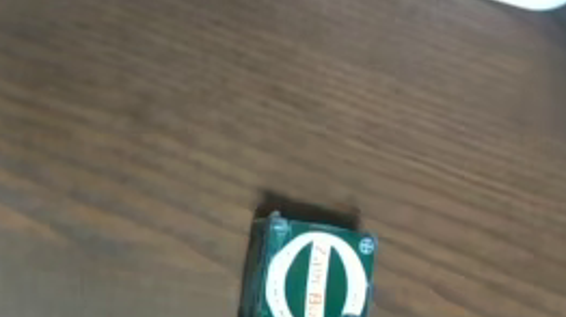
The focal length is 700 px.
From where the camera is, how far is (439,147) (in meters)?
0.432

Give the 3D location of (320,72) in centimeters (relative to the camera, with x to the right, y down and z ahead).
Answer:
(2.0, -4.7, 40.9)

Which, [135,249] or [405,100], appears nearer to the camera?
[135,249]

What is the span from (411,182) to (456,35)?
0.096 m

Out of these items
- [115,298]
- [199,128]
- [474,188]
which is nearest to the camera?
[115,298]

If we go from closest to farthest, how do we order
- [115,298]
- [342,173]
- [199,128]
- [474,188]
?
[115,298], [199,128], [342,173], [474,188]

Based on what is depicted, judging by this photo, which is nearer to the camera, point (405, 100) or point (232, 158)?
point (232, 158)

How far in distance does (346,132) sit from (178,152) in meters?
0.099

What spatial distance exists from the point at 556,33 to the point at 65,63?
309 mm

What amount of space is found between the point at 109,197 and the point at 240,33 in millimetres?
116

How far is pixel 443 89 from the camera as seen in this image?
43.9cm

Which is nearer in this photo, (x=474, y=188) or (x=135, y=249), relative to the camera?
(x=135, y=249)

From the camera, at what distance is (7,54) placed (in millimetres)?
341

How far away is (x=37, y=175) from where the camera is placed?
0.336m

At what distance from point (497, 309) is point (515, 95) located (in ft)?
0.433

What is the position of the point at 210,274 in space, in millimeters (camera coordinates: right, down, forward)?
(-38, 61, 363)

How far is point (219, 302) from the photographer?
0.362 metres

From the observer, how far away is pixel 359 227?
0.402 m

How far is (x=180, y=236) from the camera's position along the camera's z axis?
14.17 inches

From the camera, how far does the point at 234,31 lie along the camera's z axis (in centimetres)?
39.2

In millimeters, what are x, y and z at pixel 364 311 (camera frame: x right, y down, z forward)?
(41, 80, 368)

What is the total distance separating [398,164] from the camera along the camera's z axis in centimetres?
41.9

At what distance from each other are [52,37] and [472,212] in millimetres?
259
